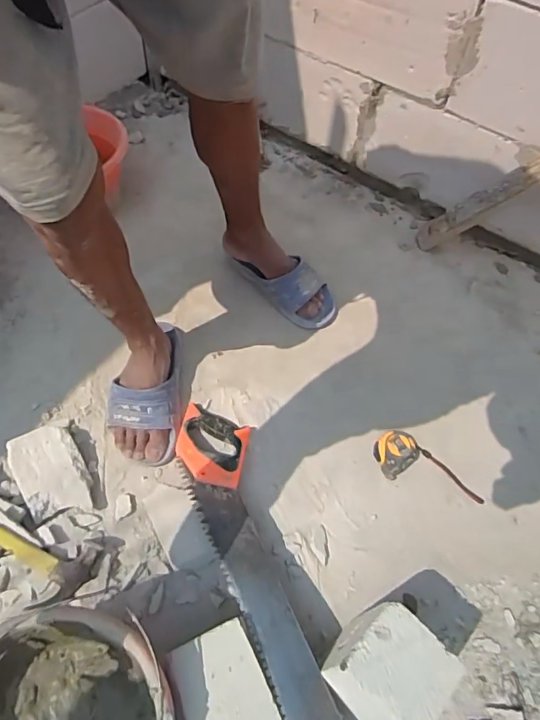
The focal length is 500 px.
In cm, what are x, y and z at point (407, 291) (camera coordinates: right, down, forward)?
(28.7, -14.2, 103.5)

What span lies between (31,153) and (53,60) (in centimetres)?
7.9

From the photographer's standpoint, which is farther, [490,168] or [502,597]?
[490,168]

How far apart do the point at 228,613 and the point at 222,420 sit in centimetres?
28.8

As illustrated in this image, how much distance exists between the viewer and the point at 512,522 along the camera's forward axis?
2.561 ft

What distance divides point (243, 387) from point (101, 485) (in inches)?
11.23

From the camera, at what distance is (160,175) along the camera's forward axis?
116.7 cm

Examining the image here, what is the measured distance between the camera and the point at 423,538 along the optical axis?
2.511 ft

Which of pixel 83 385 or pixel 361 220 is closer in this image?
pixel 83 385

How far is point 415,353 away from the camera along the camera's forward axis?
96.8cm

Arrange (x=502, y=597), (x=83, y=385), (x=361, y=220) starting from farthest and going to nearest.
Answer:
(x=361, y=220) > (x=83, y=385) > (x=502, y=597)

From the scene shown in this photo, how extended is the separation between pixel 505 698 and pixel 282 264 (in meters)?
0.744

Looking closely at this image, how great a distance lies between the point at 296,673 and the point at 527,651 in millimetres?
342

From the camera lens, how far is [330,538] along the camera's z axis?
0.761 metres

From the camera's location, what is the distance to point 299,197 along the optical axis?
1.150m

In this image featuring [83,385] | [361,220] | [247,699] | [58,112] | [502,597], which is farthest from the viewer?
[361,220]

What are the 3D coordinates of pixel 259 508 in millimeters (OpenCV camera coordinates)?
(-16, 232, 780)

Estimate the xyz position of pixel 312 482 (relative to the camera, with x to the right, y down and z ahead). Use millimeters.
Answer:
(69, 198, 804)

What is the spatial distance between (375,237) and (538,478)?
0.579m

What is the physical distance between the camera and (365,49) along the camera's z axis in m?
0.950

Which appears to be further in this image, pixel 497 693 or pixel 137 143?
pixel 137 143

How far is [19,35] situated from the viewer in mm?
392

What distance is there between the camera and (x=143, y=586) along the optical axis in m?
0.699
